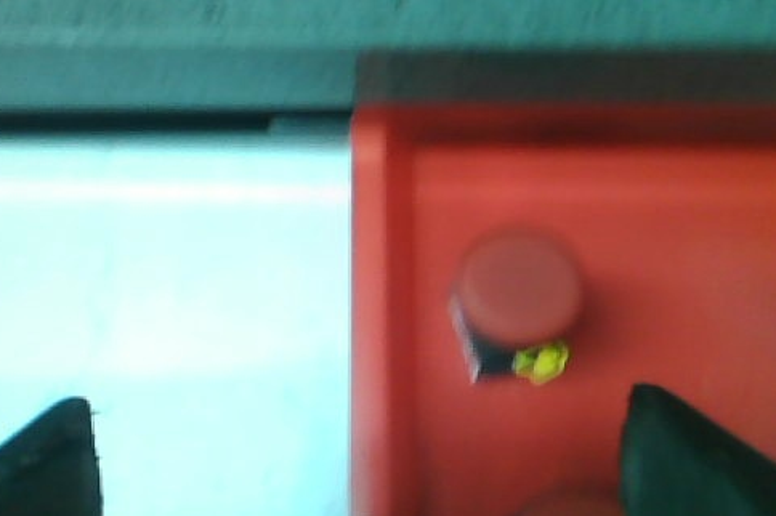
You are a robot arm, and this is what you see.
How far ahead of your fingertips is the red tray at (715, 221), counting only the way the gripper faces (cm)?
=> 19.6 cm
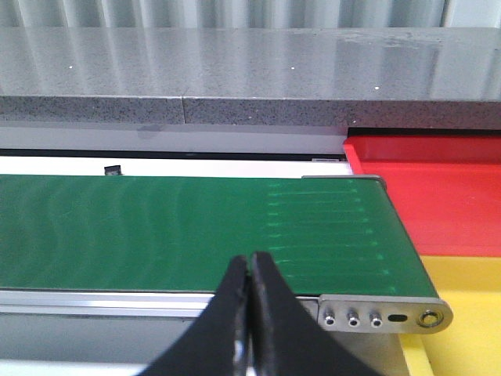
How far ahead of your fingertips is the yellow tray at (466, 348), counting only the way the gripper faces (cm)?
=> 12.5 cm
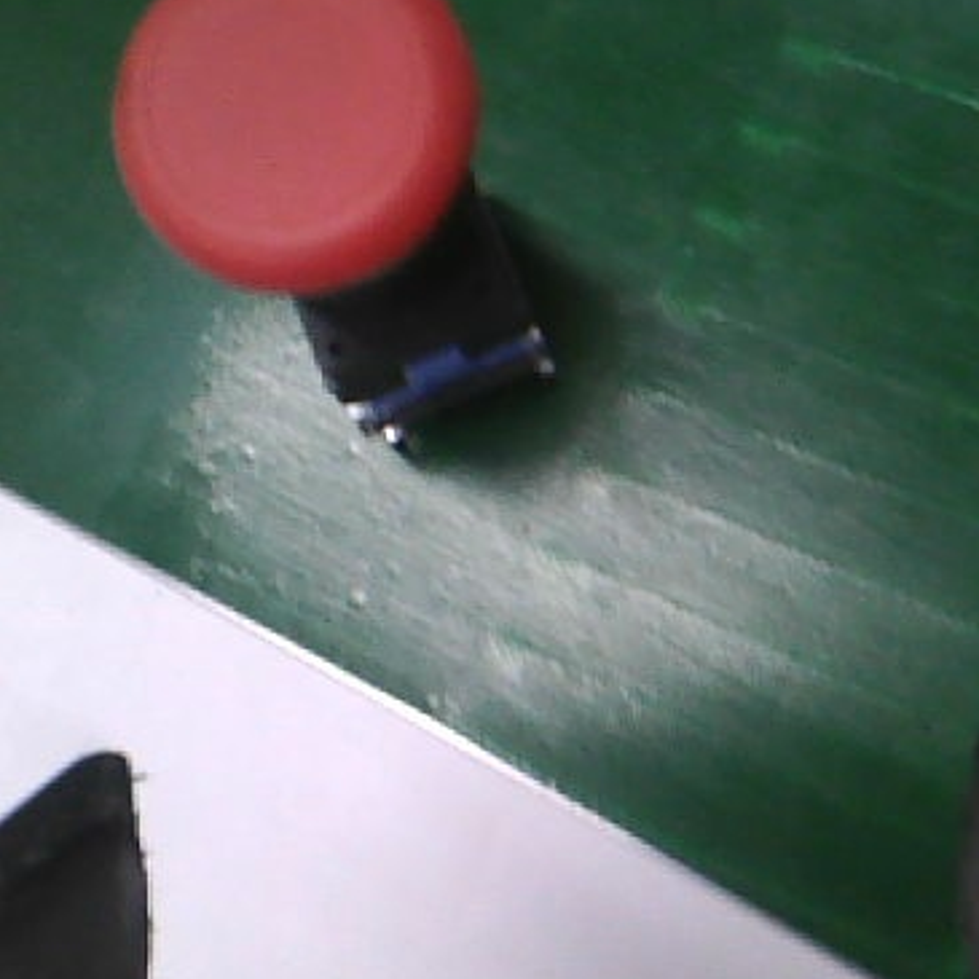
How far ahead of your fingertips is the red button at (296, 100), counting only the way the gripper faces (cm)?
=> 4.1 cm
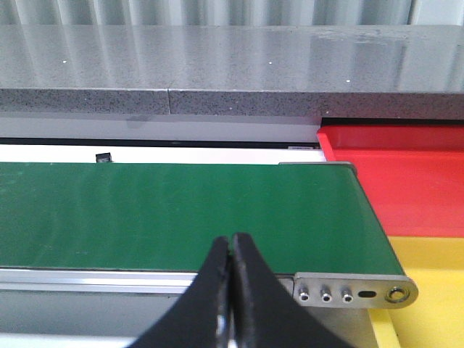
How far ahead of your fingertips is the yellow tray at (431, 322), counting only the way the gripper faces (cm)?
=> 12.4 cm
